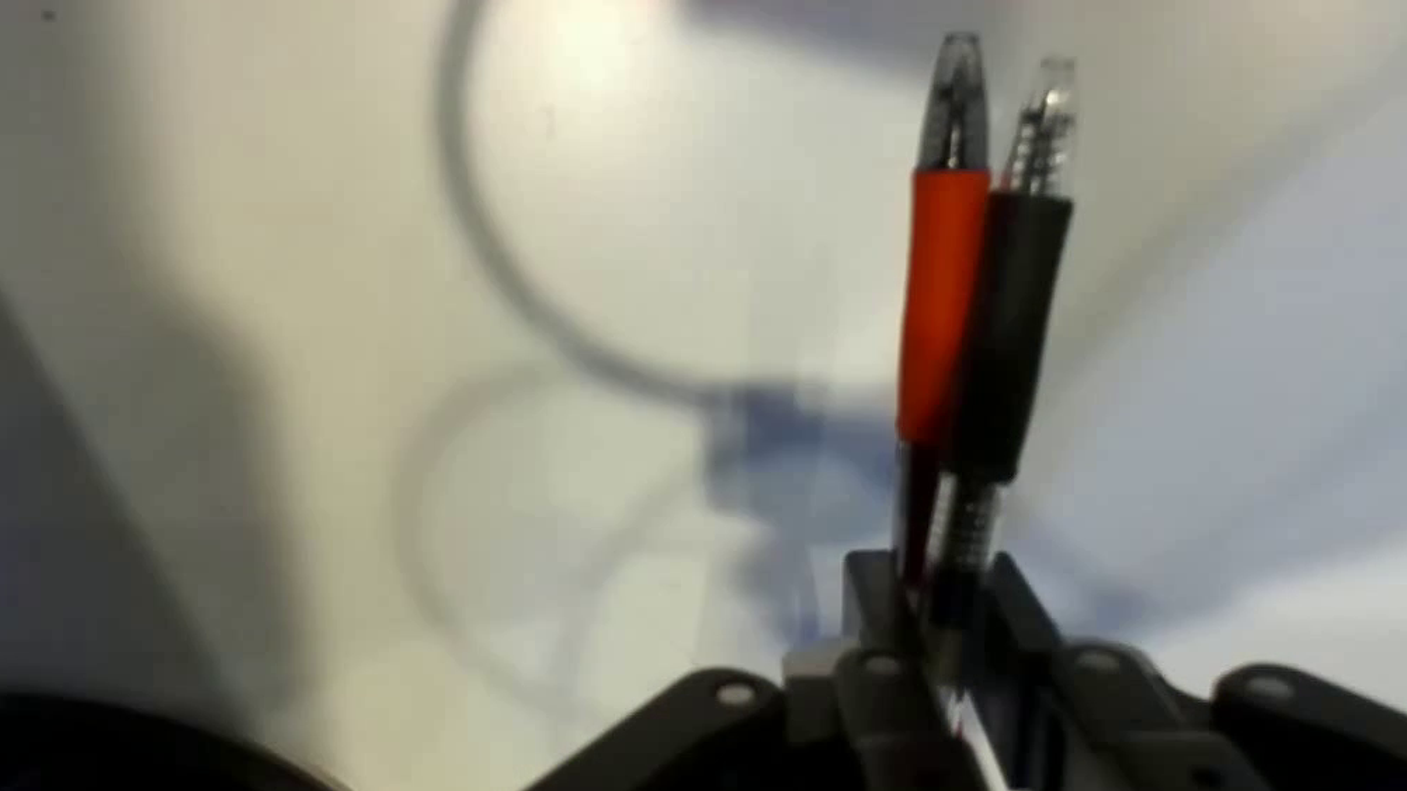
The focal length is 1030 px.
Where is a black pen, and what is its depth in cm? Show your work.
Pixel: (1027, 205)
Opposite edges: (957, 370), (1036, 385)
Apparent size = sqrt((1036 - 957)^2 + (385 - 370)^2) = 80 px
True size: about 1.1 cm
Depth = focal length * true size / apparent size = 1030 * 1.1 / 80 = 14.2 cm
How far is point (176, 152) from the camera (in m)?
0.19
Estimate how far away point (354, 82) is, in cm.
18.5
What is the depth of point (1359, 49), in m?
0.18
